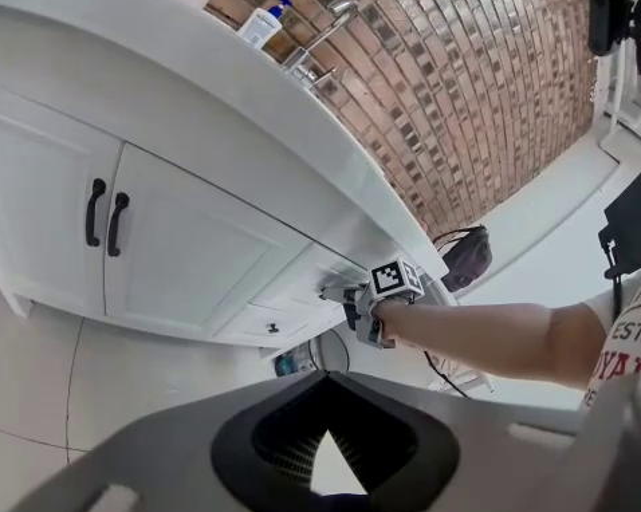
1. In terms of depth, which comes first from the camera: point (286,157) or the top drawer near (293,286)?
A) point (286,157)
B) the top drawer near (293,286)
A)
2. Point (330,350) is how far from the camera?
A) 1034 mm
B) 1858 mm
A)
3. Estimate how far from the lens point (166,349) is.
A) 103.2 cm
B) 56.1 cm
B)
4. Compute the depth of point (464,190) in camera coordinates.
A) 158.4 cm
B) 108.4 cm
B)
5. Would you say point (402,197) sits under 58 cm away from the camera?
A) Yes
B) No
B)
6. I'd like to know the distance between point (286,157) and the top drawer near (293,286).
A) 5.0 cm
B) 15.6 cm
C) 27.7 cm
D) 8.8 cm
C)
